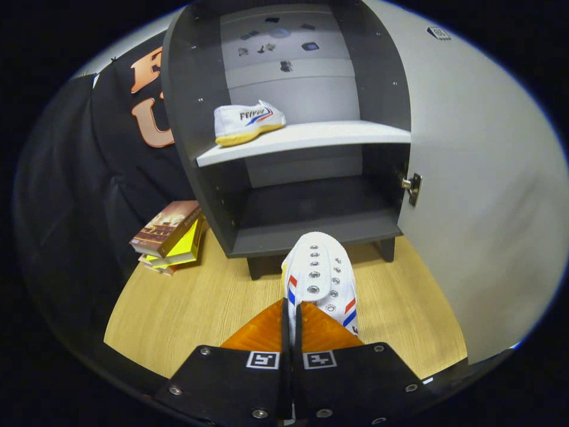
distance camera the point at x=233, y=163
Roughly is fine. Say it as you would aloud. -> forty-three centimetres
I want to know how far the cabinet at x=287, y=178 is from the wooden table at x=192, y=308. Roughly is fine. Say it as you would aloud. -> forty-seven centimetres
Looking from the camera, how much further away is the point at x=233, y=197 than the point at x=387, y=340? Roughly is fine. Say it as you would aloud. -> seventeen centimetres
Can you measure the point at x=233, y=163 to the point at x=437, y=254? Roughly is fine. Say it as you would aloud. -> forty-five centimetres
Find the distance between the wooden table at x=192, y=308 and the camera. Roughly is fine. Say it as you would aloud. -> thirty-six centimetres
